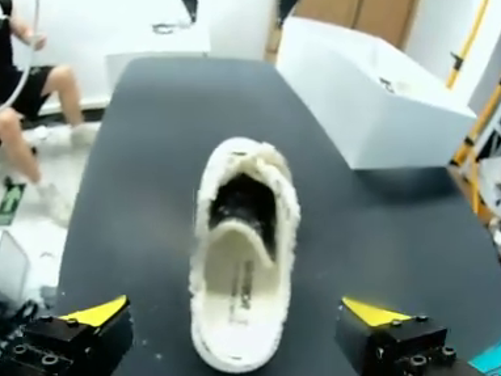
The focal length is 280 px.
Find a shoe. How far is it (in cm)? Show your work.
Location: (245, 205)
Edges: (195, 250), (293, 262)
Size in pixels = sqrt((293 - 195)^2 + (262 - 250)^2) = 99 px
True size: about 7.9 cm
Depth = focal length * true size / size in pixels = 280 * 7.9 / 99 = 22.3 cm
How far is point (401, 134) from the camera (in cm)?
36.7
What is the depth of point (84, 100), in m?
1.465
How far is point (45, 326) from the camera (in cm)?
6.4
